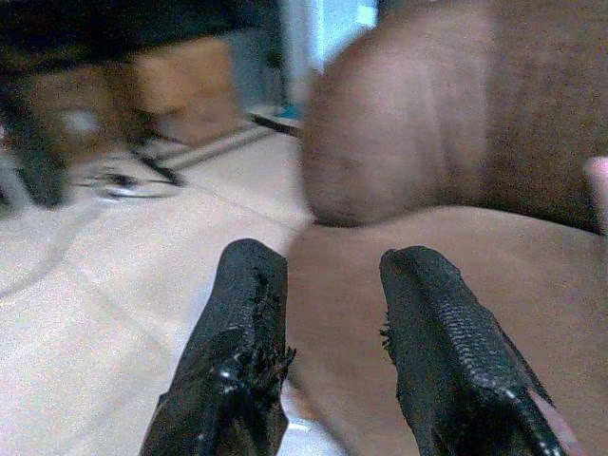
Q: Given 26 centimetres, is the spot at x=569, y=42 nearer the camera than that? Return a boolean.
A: false
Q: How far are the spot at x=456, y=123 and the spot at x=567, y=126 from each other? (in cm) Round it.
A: about 17 centimetres
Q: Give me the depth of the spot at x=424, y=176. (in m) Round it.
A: about 0.68 metres
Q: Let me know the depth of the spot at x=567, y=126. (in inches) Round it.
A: about 24 inches
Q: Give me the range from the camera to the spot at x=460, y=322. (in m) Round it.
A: about 0.06 metres
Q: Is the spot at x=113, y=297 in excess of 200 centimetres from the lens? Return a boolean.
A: false
